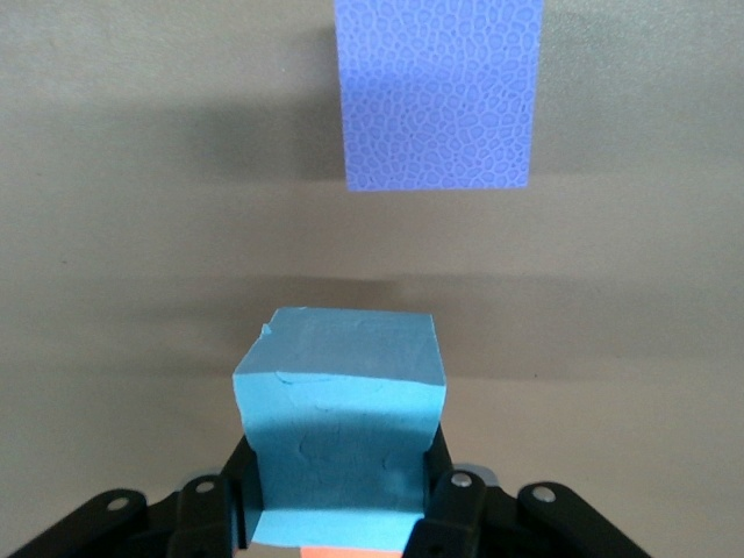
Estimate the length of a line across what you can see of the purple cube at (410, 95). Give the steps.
Actual span ≈ 5.7 cm
Opposite edges: (341, 95), (535, 95)
Span in the image = 535 - 341 = 194 px
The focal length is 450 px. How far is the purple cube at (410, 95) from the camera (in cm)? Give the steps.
Distance from the camera = focal length × actual span / span in the image = 450 × 5.7 / 194 = 13.2 cm
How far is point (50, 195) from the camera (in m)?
0.226
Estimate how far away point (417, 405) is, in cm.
12.7
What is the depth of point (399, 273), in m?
0.225
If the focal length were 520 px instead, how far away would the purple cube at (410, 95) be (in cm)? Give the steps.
Distance from the camera = focal length × actual span / span in the image = 520 × 5.7 / 194 = 15.3 cm
